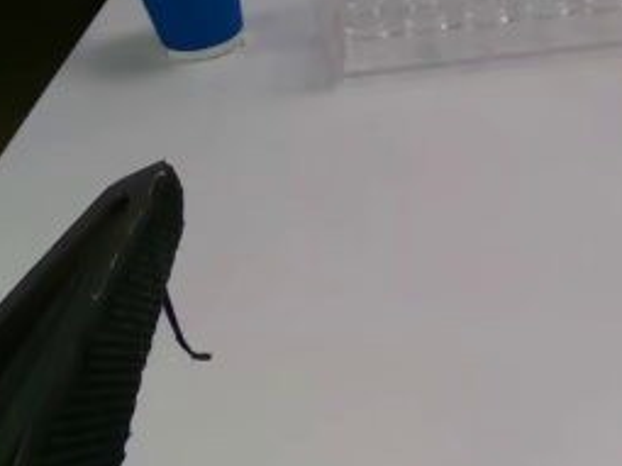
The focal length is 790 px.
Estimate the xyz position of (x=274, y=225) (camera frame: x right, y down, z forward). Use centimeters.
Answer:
(-1.7, -0.4, 40.0)

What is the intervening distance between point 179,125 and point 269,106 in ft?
0.183

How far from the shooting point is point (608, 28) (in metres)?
0.465

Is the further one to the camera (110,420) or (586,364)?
(586,364)

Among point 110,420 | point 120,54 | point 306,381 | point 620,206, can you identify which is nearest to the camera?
point 110,420

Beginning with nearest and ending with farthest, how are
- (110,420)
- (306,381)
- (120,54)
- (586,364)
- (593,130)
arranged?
(110,420)
(586,364)
(306,381)
(593,130)
(120,54)

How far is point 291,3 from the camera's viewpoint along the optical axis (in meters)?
0.600

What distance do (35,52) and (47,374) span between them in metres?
2.653

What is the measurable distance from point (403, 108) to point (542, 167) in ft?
0.329

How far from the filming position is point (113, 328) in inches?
3.77

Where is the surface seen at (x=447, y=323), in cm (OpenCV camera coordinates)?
(5.8, 3.8, 32.8)

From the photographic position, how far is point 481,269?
34.7cm

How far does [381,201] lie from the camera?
39.8 centimetres

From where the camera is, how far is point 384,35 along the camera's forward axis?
48.7 cm

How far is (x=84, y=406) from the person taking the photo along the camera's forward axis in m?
0.087

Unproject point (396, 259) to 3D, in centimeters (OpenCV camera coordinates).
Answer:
(4.0, 1.2, 36.2)

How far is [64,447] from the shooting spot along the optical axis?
83 mm

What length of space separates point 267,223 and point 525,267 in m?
0.133

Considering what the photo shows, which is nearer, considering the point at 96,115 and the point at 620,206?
the point at 620,206

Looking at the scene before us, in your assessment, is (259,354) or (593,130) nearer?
(259,354)

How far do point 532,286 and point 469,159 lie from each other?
0.098 metres

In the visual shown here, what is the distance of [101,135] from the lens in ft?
1.647
